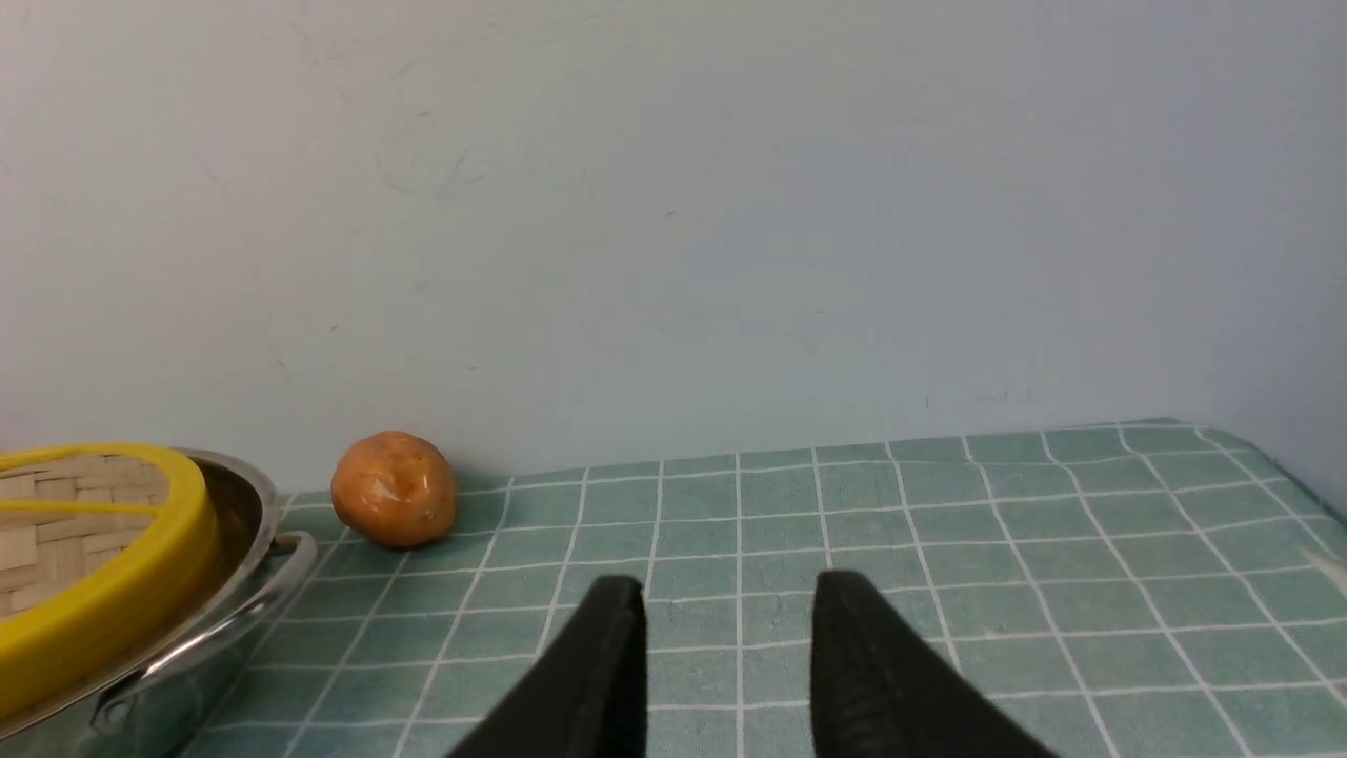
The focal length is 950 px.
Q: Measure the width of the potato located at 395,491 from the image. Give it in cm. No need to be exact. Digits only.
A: 7
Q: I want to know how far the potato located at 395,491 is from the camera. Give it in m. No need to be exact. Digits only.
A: 0.53
